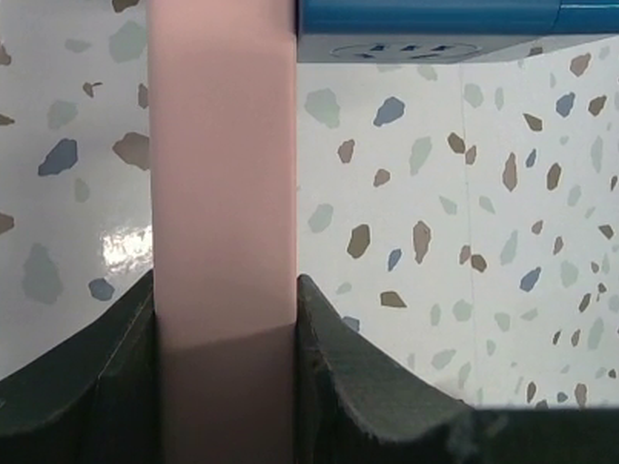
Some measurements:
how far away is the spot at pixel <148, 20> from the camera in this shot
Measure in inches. In camera coordinates, the spot at pixel <148, 20> has a depth of 3.8 in.
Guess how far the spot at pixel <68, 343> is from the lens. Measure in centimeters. Along the camera's viewing axis, the spot at pixel <68, 343> is 9.6 cm out.
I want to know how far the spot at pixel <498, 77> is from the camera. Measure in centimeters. The spot at pixel <498, 77> sits 31.4 cm from the camera.
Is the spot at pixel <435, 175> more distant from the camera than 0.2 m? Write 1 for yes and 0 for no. 1
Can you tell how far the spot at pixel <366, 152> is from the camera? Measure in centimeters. The camera sees the spot at pixel <366, 152> at a depth of 27.1 cm.
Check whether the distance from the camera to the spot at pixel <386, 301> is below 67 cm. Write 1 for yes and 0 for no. 1
